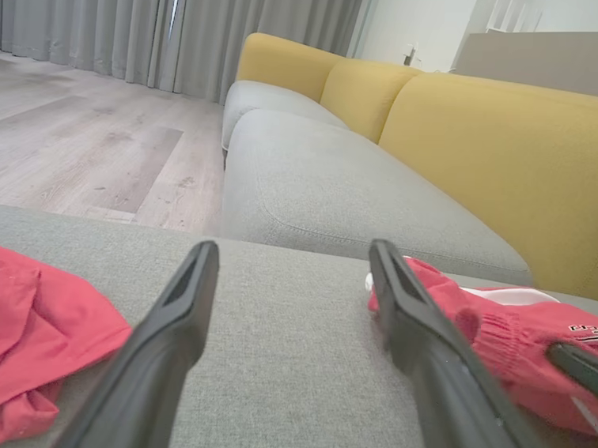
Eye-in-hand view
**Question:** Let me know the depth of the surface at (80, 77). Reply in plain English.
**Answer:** From the lens, the surface at (80, 77) is about 284.5 cm away.

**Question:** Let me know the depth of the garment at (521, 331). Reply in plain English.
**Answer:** From the lens, the garment at (521, 331) is about 28.2 cm away.

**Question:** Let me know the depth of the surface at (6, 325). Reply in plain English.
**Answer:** From the lens, the surface at (6, 325) is about 19.0 cm away.

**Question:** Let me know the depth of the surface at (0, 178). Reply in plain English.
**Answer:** From the lens, the surface at (0, 178) is about 113.8 cm away.

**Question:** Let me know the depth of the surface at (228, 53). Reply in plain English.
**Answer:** From the lens, the surface at (228, 53) is about 331.3 cm away.

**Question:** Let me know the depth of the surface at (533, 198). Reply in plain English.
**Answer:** From the lens, the surface at (533, 198) is about 82.7 cm away.

